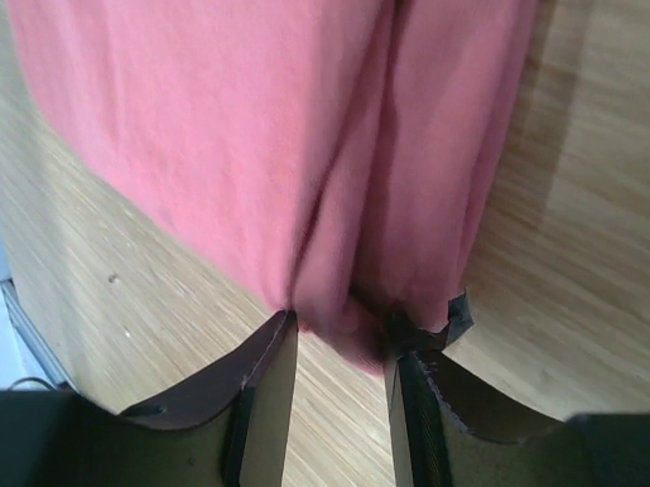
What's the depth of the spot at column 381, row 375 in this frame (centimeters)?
15.7 cm from the camera.

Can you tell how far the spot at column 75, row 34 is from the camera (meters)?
The spot at column 75, row 34 sits about 0.217 m away.

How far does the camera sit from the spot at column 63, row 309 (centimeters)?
Roughly 51.6 cm from the viewpoint.

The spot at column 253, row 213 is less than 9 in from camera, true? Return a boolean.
true

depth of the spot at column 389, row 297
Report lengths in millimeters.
Somewhere near 138 mm.

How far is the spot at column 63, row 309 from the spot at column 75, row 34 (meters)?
That's roughly 0.374 m.

